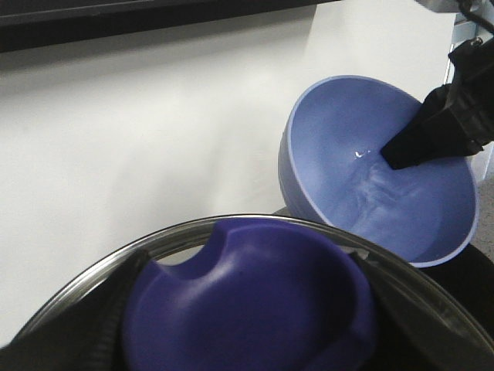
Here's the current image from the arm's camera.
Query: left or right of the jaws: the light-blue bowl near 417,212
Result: Right
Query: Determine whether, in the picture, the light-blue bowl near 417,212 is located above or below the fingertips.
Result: Above
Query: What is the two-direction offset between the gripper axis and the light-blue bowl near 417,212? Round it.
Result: Right: 6 inches / down: 3 inches
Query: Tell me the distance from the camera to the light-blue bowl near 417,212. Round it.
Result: 12 inches
